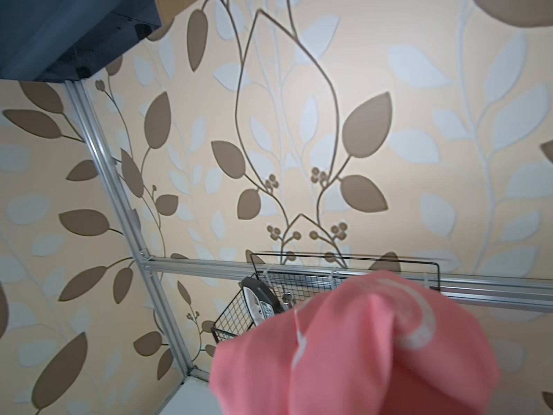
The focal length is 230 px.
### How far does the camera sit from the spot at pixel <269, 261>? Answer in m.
approx. 0.557 m

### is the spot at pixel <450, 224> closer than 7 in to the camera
no

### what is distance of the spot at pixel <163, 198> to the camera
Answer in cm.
approx. 68.8 cm

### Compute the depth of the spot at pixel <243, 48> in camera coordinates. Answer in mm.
approx. 417 mm

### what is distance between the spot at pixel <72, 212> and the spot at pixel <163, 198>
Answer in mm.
approx. 256 mm

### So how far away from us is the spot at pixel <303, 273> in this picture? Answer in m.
approx. 0.494 m

